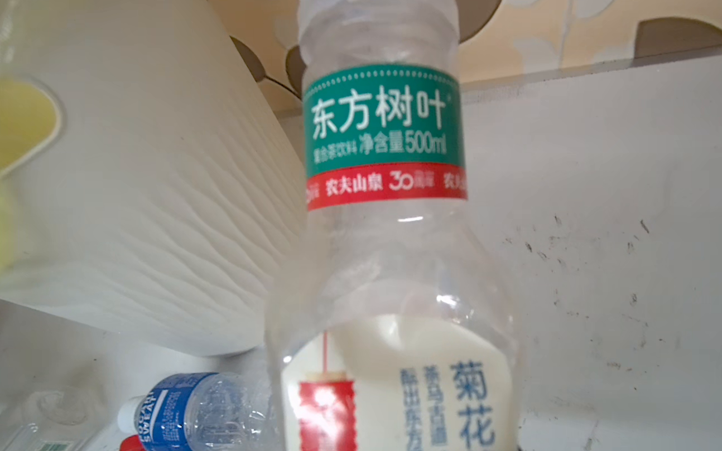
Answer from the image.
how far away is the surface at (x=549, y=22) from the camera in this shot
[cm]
40.7
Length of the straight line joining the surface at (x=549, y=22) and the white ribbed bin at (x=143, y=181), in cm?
42.0
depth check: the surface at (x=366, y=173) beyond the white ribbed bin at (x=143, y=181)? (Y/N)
N
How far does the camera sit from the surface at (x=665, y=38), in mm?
387
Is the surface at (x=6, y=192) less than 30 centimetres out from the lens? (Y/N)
Y
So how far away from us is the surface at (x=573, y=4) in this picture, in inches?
15.3
